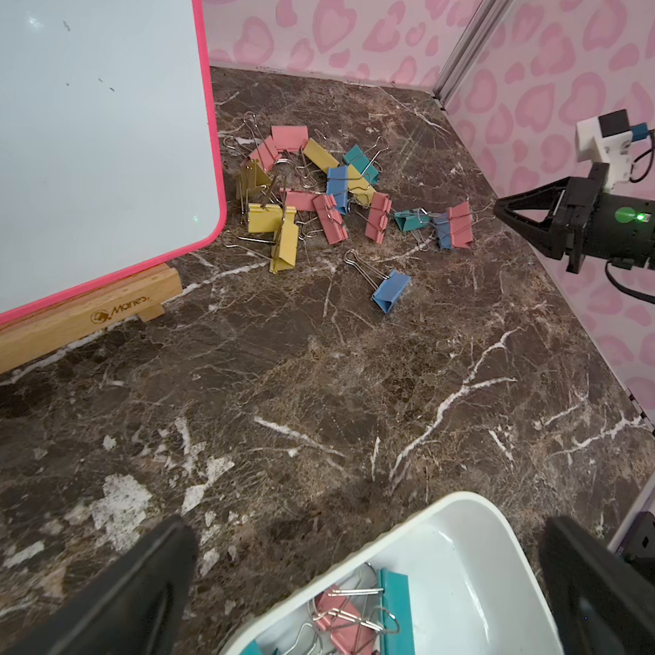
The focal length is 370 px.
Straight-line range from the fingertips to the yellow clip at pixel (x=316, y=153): 44.8 centimeters.
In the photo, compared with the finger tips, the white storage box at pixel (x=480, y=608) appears lower.
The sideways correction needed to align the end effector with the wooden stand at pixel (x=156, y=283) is 14.9 centimeters to the left.
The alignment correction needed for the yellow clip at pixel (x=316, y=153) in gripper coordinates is 6.5 centimeters to the left and 6.1 centimeters up.
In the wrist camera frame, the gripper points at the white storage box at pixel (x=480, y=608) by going down.
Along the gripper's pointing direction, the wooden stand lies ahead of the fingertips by 18.1 centimeters.
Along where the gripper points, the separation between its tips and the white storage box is 11.7 centimeters.
